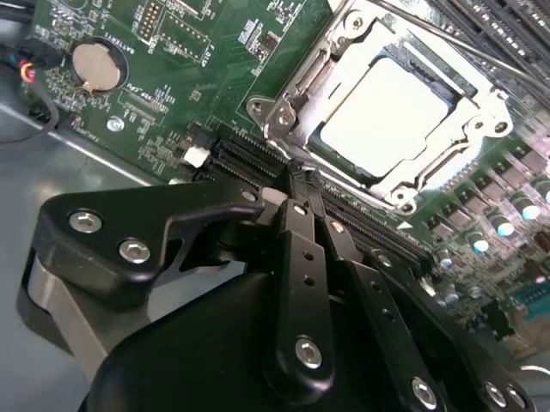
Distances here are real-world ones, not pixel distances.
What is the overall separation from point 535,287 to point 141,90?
245 millimetres

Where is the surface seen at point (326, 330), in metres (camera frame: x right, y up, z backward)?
(0.011, -0.026, -0.069)

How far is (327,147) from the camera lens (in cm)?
15.8

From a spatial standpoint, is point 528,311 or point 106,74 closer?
point 106,74

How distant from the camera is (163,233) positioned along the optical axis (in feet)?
0.256

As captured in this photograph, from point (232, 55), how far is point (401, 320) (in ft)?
0.389

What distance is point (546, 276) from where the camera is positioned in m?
0.193

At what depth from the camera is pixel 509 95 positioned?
142mm

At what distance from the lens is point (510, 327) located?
201 millimetres

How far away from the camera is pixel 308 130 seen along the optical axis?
151mm

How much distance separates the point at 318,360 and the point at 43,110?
165 mm

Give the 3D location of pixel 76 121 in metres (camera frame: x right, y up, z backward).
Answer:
(-0.096, 0.040, -0.164)

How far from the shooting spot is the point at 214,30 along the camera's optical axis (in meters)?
0.137

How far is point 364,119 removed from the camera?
145mm

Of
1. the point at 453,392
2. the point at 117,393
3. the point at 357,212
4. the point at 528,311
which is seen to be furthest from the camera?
the point at 528,311

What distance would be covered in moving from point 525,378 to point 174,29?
252mm

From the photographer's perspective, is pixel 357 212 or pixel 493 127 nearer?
pixel 493 127

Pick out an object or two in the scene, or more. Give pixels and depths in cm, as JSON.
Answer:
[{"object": "long black connector", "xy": [259, 158], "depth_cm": 16.8}, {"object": "cover", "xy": [314, 79], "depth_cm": 13.9}]
